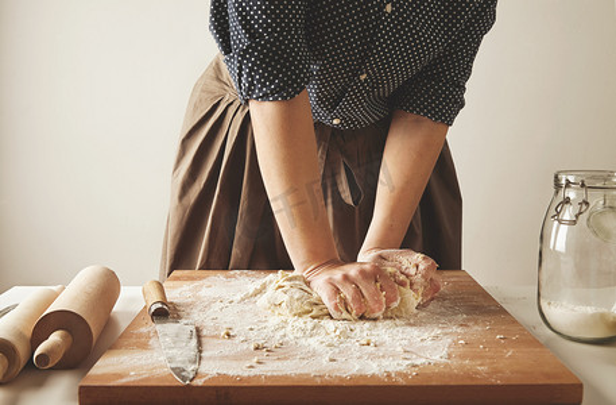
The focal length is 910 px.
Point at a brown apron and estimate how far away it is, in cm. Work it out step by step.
Location: (241, 201)
Edge pixels: (174, 177), (460, 209)
Span in the image = sqrt((460 - 174)^2 + (209 - 177)^2) = 288 px
Physical span: about 48.6 cm
Depth = focal length * physical span / span in the image = 910 * 48.6 / 288 = 153.6 cm
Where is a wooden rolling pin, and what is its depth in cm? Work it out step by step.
Location: (74, 319)
Edge pixels: (41, 367), (109, 270)
Span in the image = sqrt((109 - 41)^2 + (367 - 270)^2) = 118 px
Physical span: about 14.3 cm
Depth = focal length * physical span / span in the image = 910 * 14.3 / 118 = 110.3 cm
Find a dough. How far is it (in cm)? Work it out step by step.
Location: (312, 304)
Edge pixels: (251, 293), (415, 307)
Span in the image = sqrt((415 - 251)^2 + (307 - 293)^2) = 165 px
Physical span: about 21.8 cm
Depth = focal length * physical span / span in the image = 910 * 21.8 / 165 = 120.2 cm
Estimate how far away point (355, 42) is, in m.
1.322
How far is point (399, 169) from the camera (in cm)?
143.1
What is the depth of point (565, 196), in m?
1.178
